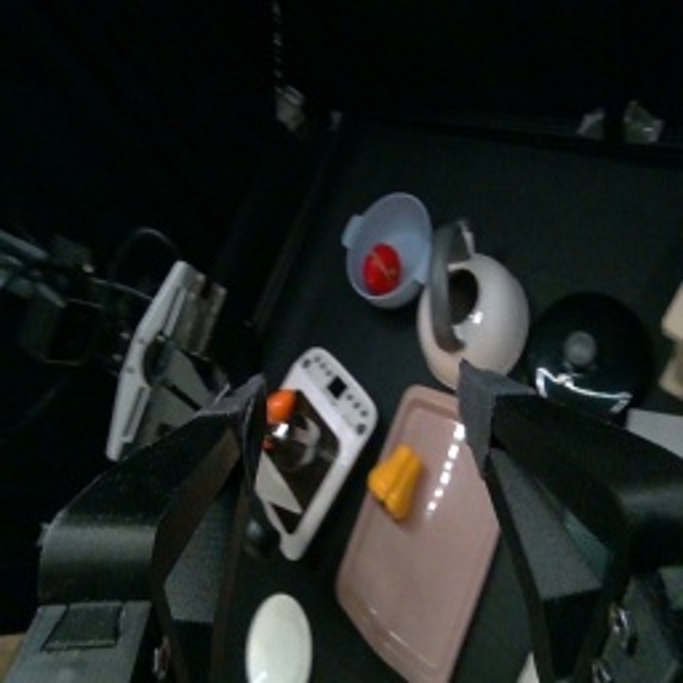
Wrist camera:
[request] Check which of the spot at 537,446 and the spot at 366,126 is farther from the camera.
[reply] spot at 366,126
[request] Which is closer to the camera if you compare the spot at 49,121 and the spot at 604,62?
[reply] spot at 604,62
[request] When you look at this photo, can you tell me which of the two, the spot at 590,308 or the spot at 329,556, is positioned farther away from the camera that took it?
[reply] spot at 329,556
